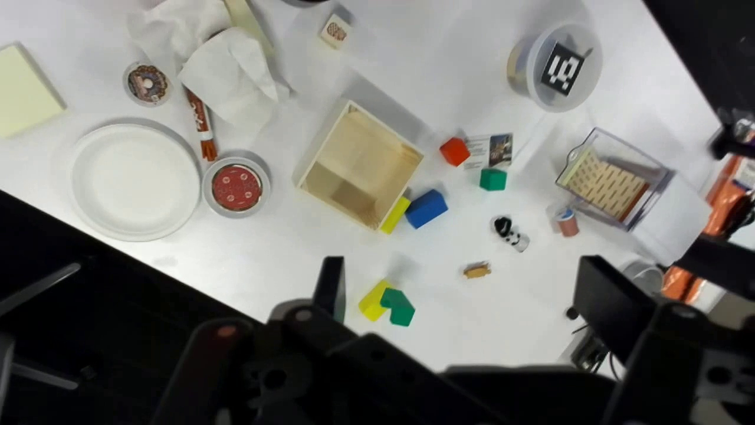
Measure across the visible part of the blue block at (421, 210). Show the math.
Real size ≈ 6.5 cm
Edge pixels: (407, 219), (444, 196)
Size in the image = √((444 - 407)² + (219 - 196)²) = 44 px
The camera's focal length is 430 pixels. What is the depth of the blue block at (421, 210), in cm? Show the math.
Depth = focal length × real size / size in the image = 430 × 6.5 / 44 = 63.5 cm
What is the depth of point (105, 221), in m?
0.546
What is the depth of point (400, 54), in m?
0.595
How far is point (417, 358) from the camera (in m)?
0.774
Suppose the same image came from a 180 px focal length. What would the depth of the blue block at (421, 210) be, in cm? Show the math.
Depth = focal length × real size / size in the image = 180 × 6.5 / 44 = 26.6 cm
